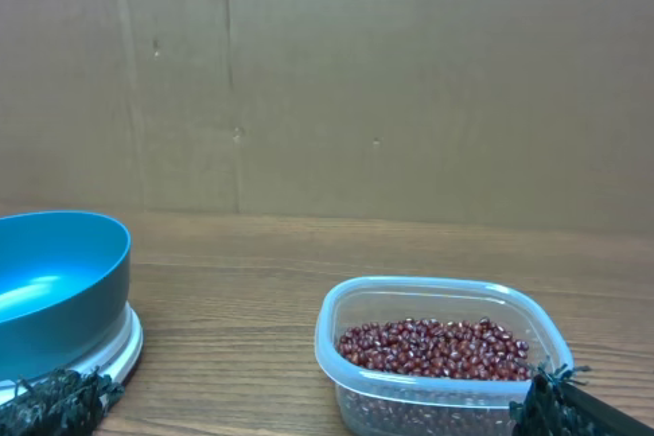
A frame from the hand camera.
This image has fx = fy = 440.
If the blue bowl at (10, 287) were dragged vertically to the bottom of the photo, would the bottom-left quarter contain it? yes
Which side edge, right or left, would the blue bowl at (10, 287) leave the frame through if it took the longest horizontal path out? right
